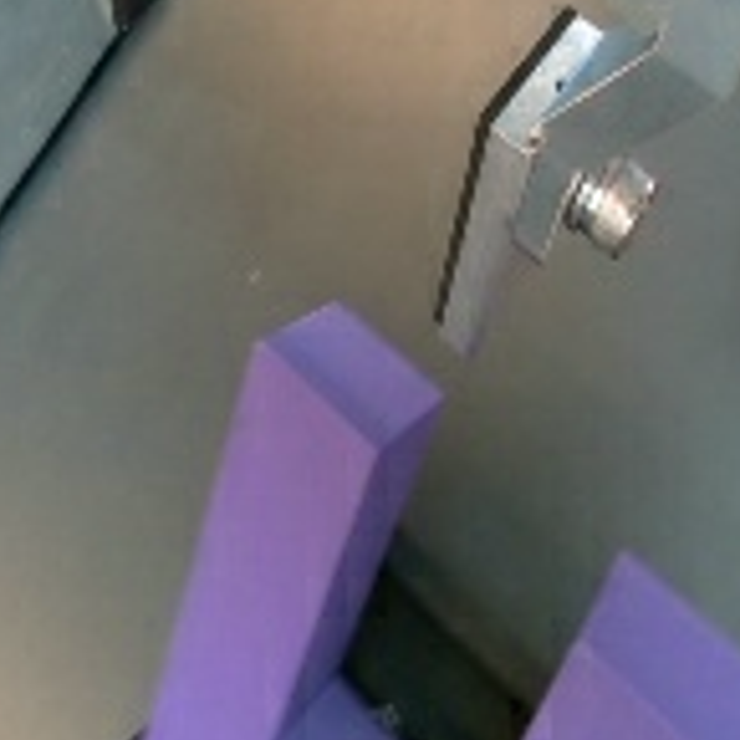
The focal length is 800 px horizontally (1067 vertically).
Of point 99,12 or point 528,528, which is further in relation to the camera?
point 99,12

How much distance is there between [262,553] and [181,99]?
0.17 m

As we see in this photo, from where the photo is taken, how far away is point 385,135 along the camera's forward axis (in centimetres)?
27.4

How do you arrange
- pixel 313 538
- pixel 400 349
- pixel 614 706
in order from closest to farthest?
pixel 614 706, pixel 313 538, pixel 400 349

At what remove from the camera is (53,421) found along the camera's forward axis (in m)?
0.26

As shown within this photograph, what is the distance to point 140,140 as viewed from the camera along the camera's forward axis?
288 mm

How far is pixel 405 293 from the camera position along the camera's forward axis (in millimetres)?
258

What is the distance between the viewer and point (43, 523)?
25.4 cm

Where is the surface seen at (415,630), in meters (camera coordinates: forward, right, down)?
(0.196, 0.010, 0.046)

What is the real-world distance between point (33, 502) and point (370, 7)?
17.8 centimetres

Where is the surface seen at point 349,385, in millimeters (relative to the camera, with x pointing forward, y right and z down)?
(160, -4, 2)

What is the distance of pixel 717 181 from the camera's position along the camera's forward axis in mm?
254

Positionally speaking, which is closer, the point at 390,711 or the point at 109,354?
the point at 390,711

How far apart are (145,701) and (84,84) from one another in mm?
173

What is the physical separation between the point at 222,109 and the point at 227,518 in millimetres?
153

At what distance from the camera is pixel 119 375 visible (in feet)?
0.87

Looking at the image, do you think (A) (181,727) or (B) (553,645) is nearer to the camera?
(A) (181,727)

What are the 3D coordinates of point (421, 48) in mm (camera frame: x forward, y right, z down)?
(281, 18, -85)

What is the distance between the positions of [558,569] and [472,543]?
23 mm

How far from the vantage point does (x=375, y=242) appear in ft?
0.87

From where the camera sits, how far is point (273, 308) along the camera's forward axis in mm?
263

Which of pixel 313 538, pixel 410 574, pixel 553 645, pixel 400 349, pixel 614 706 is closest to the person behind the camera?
pixel 614 706

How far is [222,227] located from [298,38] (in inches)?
2.47
